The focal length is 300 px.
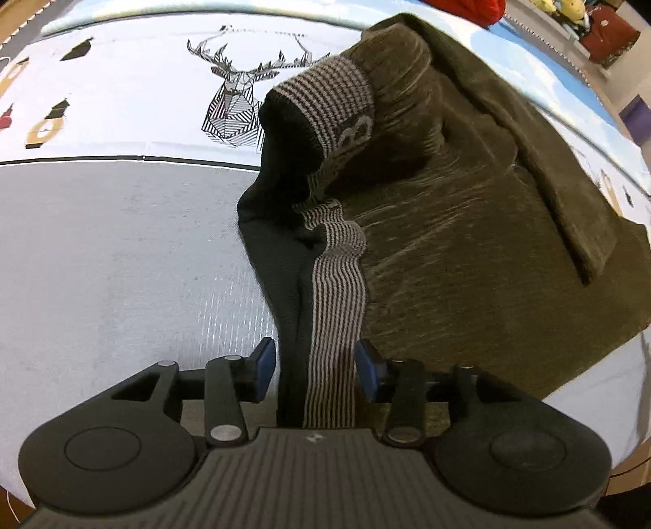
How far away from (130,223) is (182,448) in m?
0.217

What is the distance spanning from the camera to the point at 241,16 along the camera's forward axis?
33.4 cm

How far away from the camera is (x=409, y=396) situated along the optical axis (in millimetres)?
79

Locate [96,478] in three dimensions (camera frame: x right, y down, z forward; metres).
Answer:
(-0.043, 0.040, 0.037)

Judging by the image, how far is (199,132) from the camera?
0.251 metres

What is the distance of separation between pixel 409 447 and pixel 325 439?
19mm

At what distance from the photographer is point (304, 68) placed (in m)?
0.310

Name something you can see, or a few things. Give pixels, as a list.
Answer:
- pants [468,211]

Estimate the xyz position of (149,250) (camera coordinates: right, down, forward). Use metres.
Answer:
(-0.129, -0.017, 0.210)

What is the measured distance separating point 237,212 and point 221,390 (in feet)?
0.564

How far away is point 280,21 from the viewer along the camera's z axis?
0.344 metres

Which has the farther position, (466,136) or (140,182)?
(466,136)

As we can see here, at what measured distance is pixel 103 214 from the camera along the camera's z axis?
209 millimetres

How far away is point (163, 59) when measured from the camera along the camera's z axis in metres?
0.278

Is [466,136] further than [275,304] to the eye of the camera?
Yes

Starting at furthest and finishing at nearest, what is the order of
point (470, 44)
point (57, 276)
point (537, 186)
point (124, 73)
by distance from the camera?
point (470, 44)
point (537, 186)
point (124, 73)
point (57, 276)

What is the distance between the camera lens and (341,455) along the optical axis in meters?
0.055

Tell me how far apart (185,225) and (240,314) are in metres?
0.084
